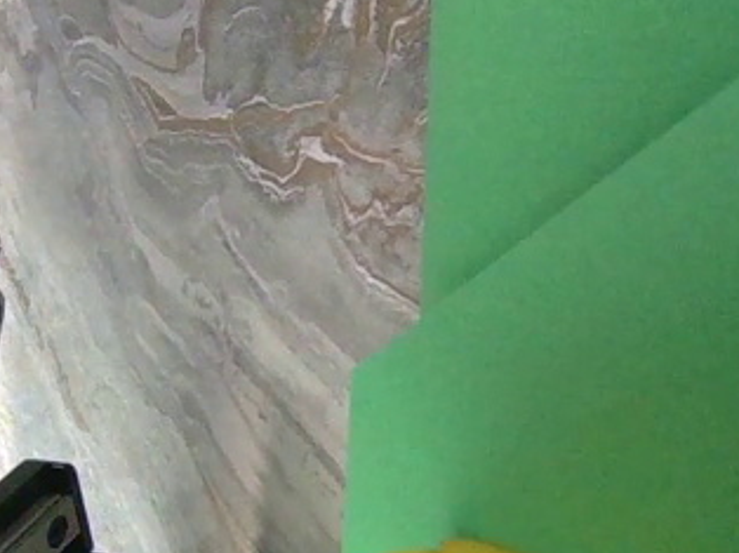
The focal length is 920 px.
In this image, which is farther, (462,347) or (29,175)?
(29,175)

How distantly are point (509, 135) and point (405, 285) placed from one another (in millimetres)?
35

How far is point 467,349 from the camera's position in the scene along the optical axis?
9.7cm

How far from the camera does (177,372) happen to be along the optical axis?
196 millimetres

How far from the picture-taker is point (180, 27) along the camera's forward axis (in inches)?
6.62

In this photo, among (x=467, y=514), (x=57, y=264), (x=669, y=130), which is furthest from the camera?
(x=57, y=264)

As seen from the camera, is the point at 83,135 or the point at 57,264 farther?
the point at 57,264

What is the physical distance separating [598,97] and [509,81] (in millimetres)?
12

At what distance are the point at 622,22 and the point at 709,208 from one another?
1.9 centimetres

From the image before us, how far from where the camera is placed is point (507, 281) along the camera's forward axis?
0.299 ft

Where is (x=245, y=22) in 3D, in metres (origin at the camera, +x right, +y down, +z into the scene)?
(-0.020, -0.041, 0.147)

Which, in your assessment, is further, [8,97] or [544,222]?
[8,97]

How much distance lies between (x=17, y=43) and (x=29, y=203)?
0.046m

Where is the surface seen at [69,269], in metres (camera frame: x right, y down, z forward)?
(-0.079, -0.002, 0.250)

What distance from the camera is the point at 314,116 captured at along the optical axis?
0.135 meters

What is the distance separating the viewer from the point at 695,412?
0.075 meters

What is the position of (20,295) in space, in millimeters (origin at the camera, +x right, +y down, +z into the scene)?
(-110, 6, 299)

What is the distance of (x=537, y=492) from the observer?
0.088 m

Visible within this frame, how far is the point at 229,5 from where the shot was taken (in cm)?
15.1

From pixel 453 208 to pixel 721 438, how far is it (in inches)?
1.56

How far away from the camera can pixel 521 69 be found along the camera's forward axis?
0.090 meters

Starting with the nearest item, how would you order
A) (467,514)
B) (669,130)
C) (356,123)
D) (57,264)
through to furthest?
(669,130)
(467,514)
(356,123)
(57,264)

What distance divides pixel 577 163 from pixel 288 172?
67mm
